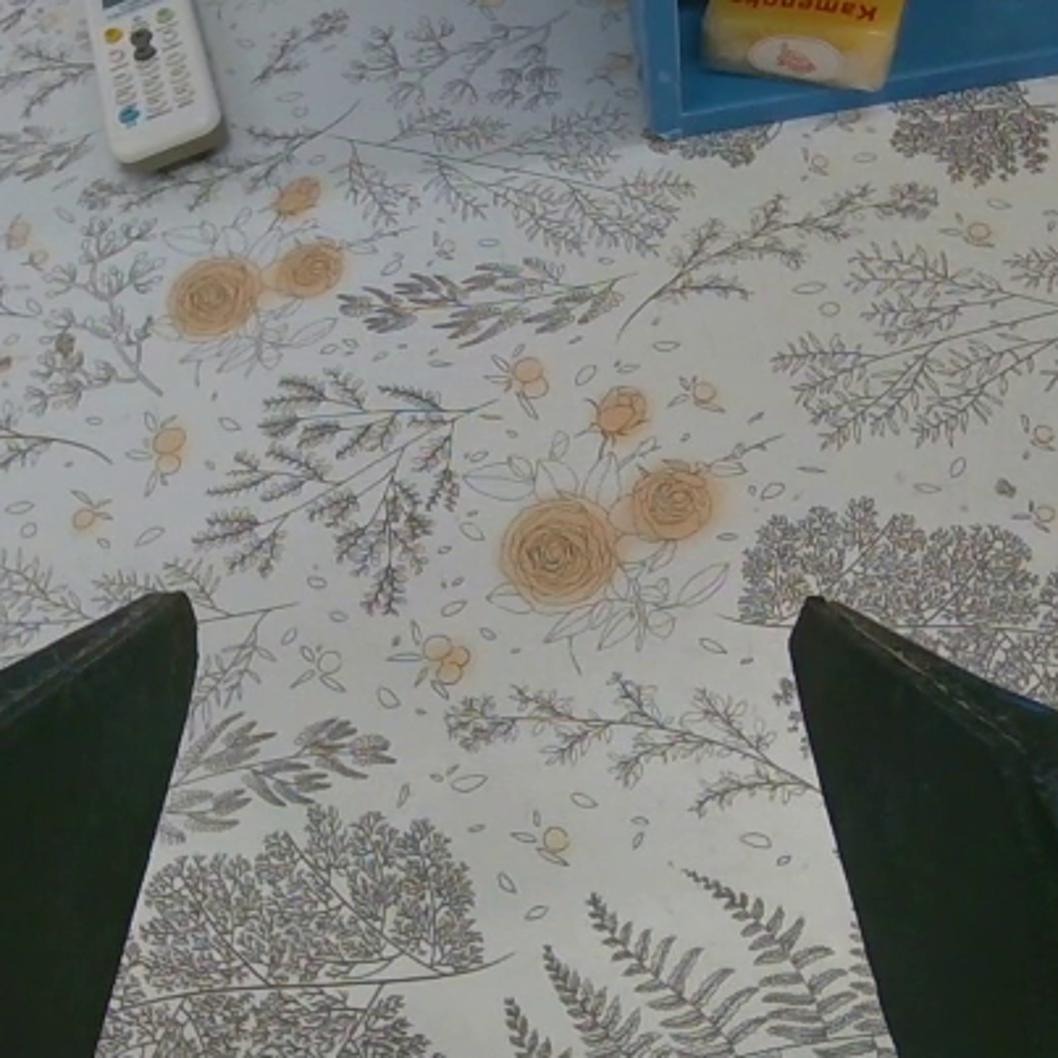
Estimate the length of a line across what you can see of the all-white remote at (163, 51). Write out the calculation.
Actual size ≈ 4.7 cm
Edges: (98, 68), (200, 43)
Size in pixels = sqrt((200 - 98)^2 + (68 - 43)^2) = 105 px
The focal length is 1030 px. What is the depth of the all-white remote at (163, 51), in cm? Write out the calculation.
Distance = focal length * actual size / size in pixels = 1030 * 4.7 / 105 = 46.1 cm
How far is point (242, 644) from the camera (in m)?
0.35
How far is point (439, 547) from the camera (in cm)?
35.3
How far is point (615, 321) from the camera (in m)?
0.38
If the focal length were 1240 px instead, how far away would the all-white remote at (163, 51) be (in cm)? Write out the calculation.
Distance = focal length * actual size / size in pixels = 1240 * 4.7 / 105 = 55.5 cm
